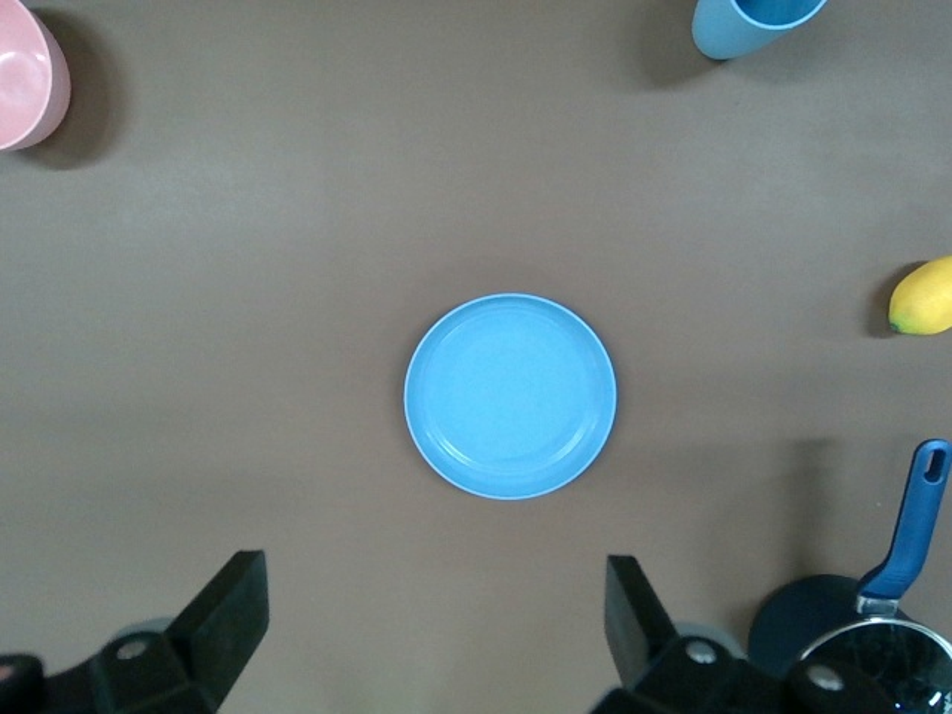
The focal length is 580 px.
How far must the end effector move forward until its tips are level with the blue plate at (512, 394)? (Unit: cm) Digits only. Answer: 39.3
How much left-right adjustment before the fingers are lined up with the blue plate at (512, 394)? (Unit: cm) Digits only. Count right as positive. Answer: 4.6
